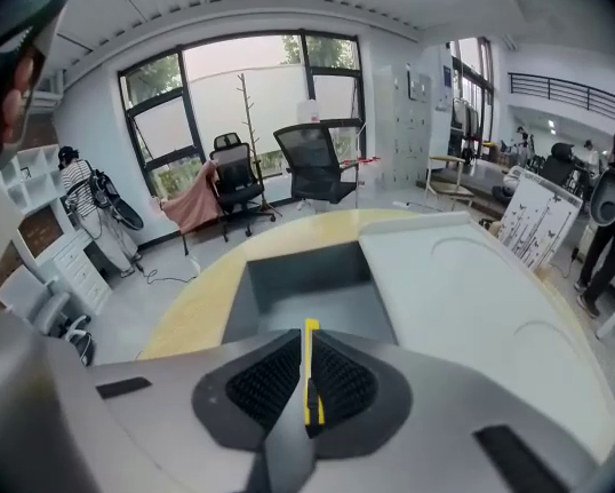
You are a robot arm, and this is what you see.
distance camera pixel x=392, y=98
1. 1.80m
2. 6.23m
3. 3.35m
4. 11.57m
1.
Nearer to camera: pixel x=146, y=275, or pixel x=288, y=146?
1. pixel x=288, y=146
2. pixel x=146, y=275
1.
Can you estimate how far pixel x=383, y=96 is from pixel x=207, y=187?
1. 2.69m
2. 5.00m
1.
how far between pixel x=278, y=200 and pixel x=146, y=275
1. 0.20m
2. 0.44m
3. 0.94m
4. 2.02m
4.
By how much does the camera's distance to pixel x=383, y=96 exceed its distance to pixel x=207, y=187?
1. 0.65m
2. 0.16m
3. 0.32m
3.
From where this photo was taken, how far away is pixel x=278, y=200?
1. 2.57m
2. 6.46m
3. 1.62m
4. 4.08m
1.
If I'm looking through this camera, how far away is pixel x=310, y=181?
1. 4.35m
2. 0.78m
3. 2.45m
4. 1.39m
4.
